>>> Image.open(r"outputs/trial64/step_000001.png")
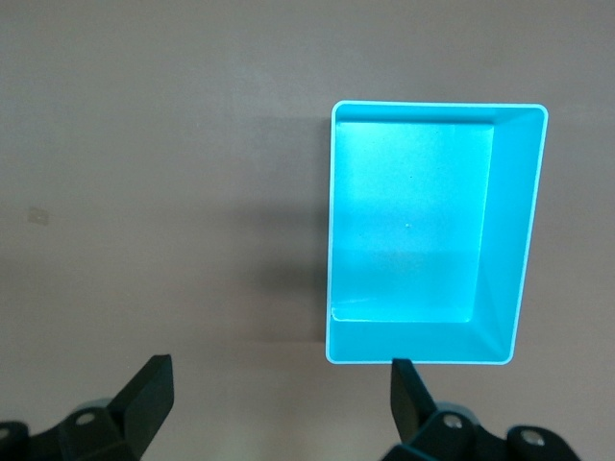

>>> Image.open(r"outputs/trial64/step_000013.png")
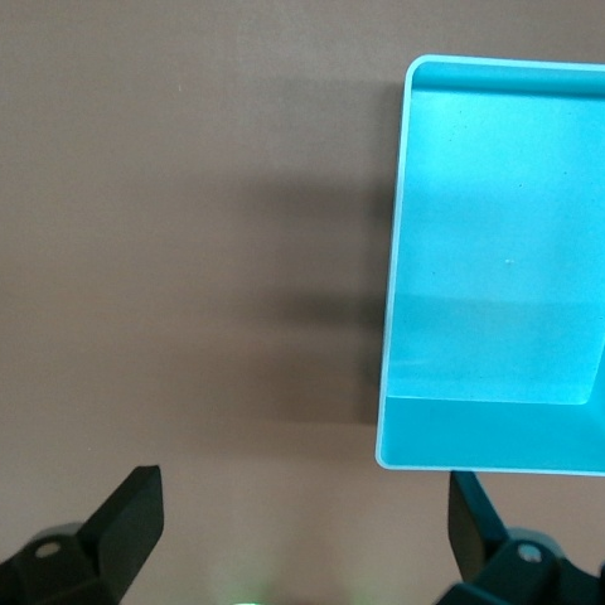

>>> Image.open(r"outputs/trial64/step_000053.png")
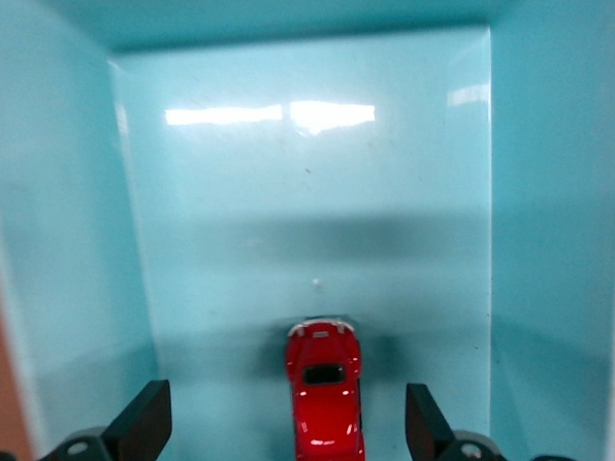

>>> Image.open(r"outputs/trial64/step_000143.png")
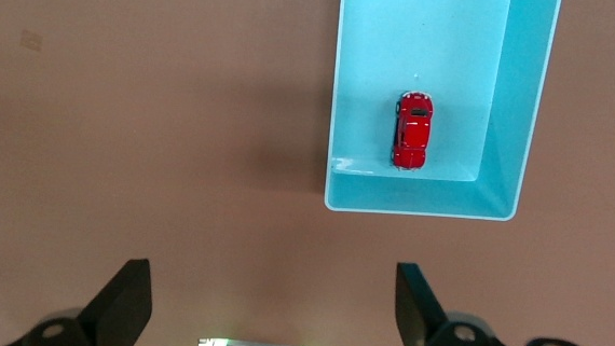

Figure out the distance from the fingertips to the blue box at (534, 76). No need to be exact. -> 445 mm
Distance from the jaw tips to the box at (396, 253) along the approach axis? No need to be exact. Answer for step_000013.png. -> 200 mm
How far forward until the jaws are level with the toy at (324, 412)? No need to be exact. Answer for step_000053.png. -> 58 mm
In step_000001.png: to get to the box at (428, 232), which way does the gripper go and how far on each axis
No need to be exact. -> Right 187 mm, then up 16 mm, then forward 382 mm
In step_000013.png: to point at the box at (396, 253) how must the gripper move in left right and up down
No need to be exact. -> Right 52 mm, then up 74 mm
